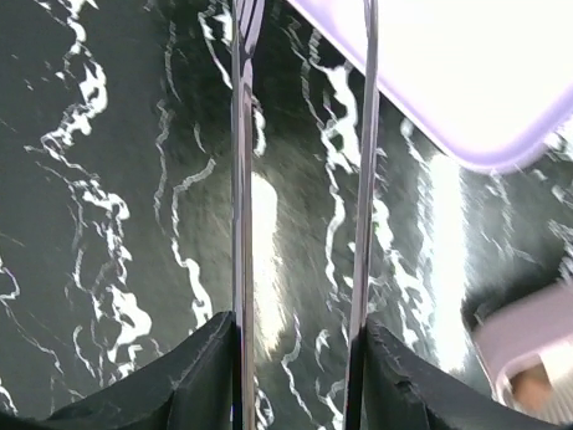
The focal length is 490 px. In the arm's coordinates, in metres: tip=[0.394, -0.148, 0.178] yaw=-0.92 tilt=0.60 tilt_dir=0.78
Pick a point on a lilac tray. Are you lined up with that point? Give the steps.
Lilac tray: pixel (496, 51)
Going straight down, the gripper lands at: (324, 228)
Error right in the picture: about 0.092 m
Error up in the picture: about 0.102 m
Picture right, in the arm's axes = (cos(yaw), sin(yaw)) = (cos(-0.92), sin(-0.92)) = (0.606, -0.796)
Picture up, in the arm's axes = (-sin(yaw), cos(yaw)) = (0.796, 0.606)
Move = error right * picture right + error up * picture up = 0.092 * (0.606, -0.796) + 0.102 * (0.796, 0.606) = (0.137, -0.011) m
Target = tip + move = (0.394, -0.148) + (0.137, -0.011) = (0.531, -0.159) m
Length of the move = sqrt(0.137^2 + (-0.011)^2) = 0.137 m
Lined up (within 0.02 m)? 0.137 >= 0.02, so no
